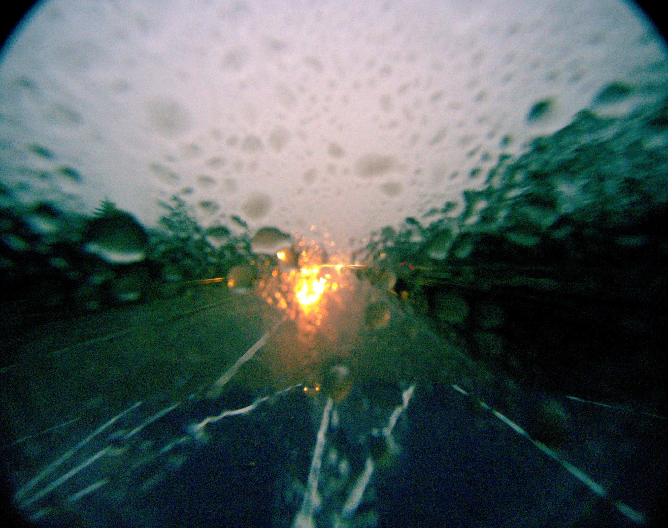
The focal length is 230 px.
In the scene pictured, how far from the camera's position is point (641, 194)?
23673mm

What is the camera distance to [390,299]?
35.1 ft

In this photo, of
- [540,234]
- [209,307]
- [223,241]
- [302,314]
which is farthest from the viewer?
[223,241]

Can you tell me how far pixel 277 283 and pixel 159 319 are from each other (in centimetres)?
1374

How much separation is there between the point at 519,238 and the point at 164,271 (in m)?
59.2

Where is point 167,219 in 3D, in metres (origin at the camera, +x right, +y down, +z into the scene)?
(-52.42, -14.88, 73.45)

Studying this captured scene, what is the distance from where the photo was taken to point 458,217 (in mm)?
71024

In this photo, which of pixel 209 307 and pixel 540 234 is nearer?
pixel 209 307

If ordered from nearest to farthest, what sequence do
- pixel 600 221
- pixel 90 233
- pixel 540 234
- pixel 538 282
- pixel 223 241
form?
pixel 538 282 < pixel 90 233 < pixel 600 221 < pixel 540 234 < pixel 223 241

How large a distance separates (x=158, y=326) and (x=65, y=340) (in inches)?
73.0

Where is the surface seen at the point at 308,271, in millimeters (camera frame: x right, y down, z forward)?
(-3357, 583, 29502)

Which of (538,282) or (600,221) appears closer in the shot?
(538,282)

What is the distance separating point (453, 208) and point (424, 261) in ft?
59.2

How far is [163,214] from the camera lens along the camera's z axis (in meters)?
72.4

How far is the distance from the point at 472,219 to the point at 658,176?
28.2m

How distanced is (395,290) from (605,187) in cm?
4410

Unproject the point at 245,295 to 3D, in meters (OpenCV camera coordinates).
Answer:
(-5.44, 1.72, 14.22)

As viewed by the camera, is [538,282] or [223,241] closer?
[538,282]

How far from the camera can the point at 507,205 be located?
3966cm

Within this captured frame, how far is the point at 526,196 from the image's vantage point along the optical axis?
35014mm

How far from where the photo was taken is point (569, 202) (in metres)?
36.9

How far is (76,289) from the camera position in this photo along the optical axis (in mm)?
22112

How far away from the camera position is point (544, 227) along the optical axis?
121 ft
